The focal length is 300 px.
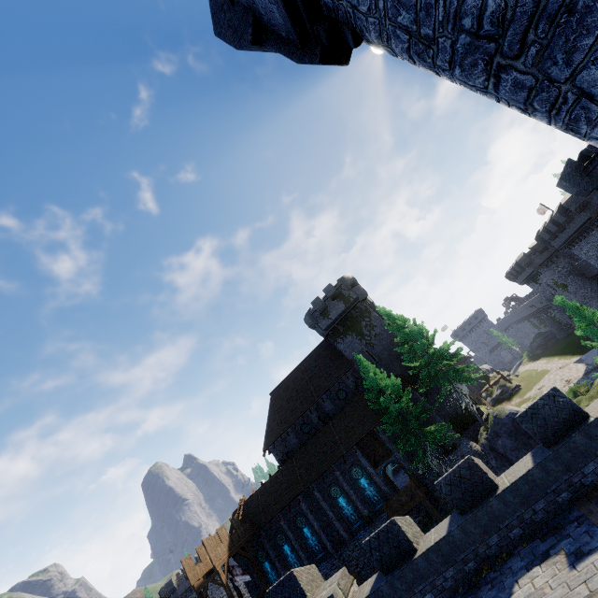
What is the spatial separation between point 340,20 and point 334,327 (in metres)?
31.9

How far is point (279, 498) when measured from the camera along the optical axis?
31.8 metres

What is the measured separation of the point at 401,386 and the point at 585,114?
1023 inches

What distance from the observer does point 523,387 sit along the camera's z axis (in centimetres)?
5597

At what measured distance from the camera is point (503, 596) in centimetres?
664

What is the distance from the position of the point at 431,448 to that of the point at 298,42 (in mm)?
28838

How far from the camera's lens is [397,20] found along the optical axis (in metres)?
4.33

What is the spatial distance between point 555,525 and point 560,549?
0.86 meters

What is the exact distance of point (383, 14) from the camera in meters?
4.44

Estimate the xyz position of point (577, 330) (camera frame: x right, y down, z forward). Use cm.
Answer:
(2204, 247, 2362)

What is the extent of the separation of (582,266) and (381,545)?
2138 inches

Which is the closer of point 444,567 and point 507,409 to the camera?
point 444,567

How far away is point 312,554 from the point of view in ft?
96.4

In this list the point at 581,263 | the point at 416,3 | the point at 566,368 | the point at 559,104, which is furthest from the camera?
the point at 566,368

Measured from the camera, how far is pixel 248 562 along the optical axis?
31406mm

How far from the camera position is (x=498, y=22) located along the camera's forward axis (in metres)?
3.32

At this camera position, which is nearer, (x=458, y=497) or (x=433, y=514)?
(x=458, y=497)

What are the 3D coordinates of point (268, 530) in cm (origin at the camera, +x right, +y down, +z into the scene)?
(-321, 2446, 3162)

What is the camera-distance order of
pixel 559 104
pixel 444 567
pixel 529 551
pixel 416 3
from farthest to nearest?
pixel 444 567
pixel 529 551
pixel 416 3
pixel 559 104

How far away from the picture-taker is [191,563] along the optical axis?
90.4 ft

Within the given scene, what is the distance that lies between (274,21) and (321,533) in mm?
36589

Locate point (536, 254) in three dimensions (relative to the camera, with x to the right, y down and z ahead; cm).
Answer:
(3837, -716, 4825)

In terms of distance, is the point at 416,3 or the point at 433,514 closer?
the point at 416,3
